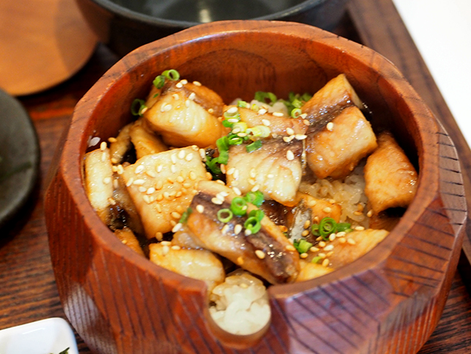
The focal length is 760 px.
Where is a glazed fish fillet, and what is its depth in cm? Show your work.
Location: (235, 239)
Opposite edges: (192, 200), (295, 276)
Size in the image = √((295 - 192)² + (276 - 200)²) = 128 px
Actual size ≈ 4.6 cm
Depth = focal length · actual size / size in the image = 760 · 4.6 / 128 = 27.3 cm
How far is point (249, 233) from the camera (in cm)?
27.3
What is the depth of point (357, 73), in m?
0.315
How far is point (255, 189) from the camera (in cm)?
29.4
